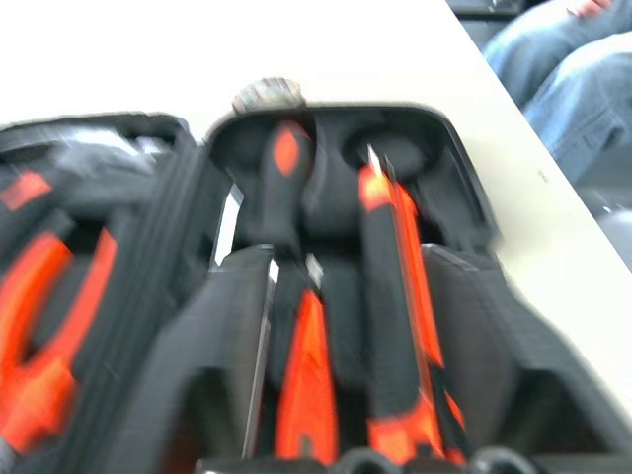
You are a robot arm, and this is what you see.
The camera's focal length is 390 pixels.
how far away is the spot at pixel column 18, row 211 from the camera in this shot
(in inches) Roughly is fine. Approx. 7 inches
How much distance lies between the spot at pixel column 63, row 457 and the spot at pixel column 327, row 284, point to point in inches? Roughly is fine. Approx. 4 inches
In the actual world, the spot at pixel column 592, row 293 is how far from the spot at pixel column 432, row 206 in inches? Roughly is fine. Approx. 3 inches
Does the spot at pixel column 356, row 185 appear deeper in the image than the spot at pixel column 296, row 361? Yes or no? Yes
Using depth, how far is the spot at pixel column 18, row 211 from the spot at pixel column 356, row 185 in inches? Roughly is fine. Approx. 6 inches
